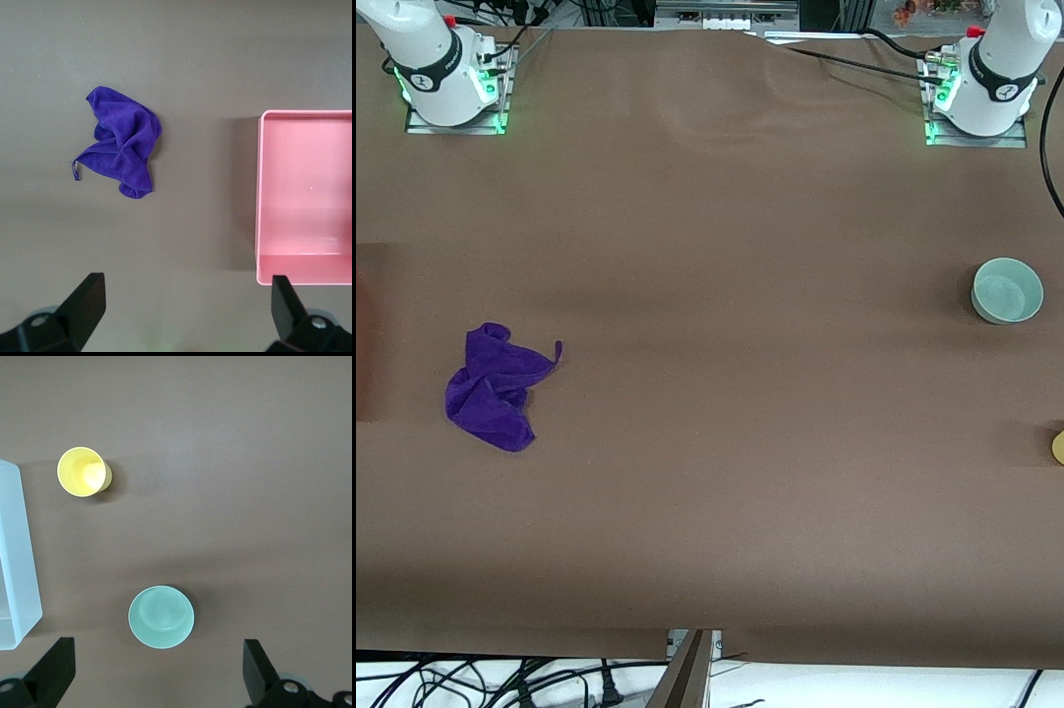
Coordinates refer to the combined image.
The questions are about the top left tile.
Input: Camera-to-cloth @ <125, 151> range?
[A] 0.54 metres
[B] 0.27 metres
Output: [A]
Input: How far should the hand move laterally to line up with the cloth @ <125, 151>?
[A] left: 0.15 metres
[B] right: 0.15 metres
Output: [A]
